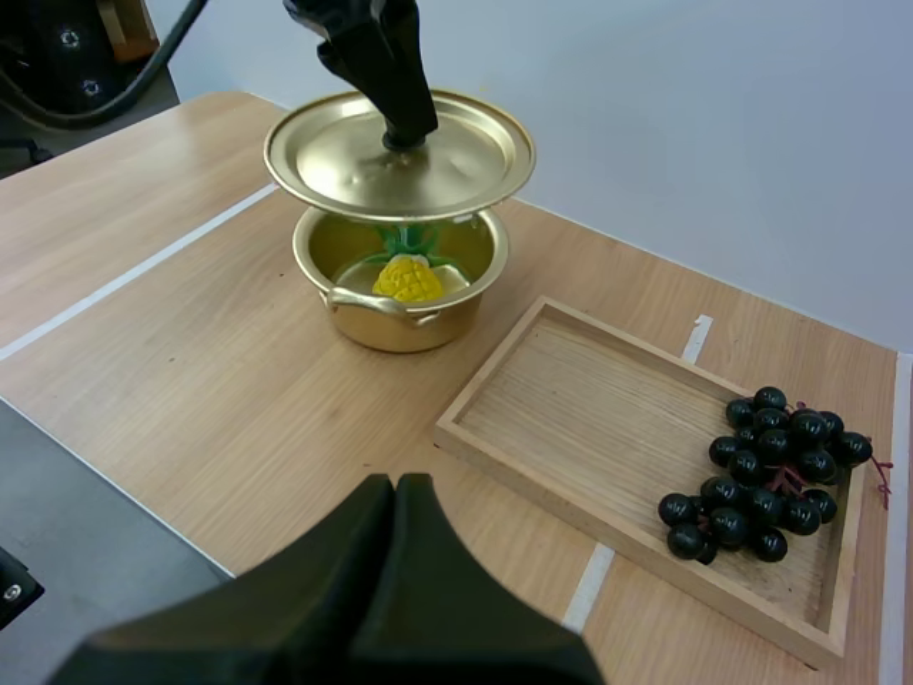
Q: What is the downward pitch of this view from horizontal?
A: around 48 deg
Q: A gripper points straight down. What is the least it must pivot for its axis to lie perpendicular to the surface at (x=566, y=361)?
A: around 0 deg
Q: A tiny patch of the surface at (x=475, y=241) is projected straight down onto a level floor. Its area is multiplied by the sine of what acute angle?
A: around 14 deg
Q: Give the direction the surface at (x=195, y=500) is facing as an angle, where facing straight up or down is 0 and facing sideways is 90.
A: around 0 deg
